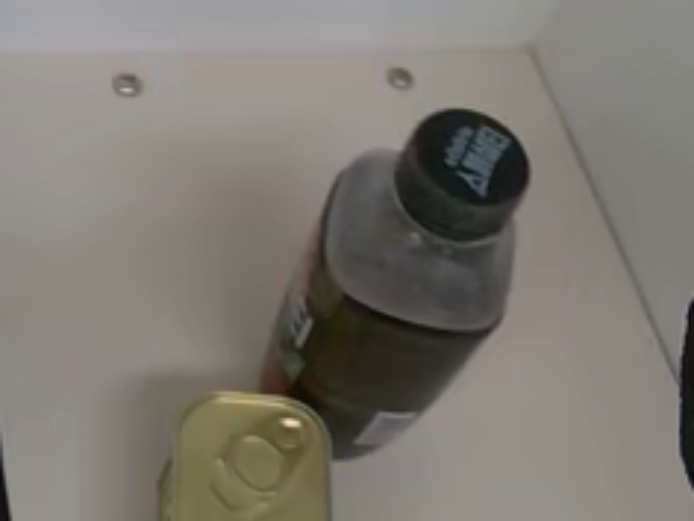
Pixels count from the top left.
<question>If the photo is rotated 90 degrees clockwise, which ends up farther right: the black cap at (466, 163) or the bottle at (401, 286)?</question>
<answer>the black cap</answer>
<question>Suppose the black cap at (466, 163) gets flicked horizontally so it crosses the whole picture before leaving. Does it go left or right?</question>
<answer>left</answer>
